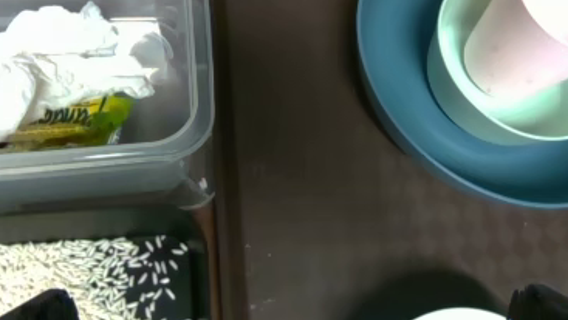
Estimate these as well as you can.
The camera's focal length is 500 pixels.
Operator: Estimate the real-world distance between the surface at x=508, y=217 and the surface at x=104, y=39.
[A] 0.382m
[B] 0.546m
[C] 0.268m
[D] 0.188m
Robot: [C] 0.268m
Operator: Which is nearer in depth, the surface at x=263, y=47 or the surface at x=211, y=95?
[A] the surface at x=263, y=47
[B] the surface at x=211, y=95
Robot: [B] the surface at x=211, y=95
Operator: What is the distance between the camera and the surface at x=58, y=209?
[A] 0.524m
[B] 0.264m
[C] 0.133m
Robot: [B] 0.264m
